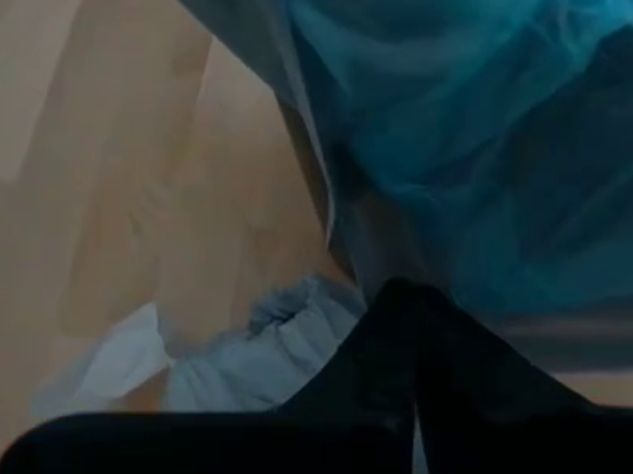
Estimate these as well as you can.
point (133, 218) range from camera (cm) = 29
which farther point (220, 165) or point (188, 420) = point (220, 165)
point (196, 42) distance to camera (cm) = 33
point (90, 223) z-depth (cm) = 29
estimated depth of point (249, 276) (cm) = 28
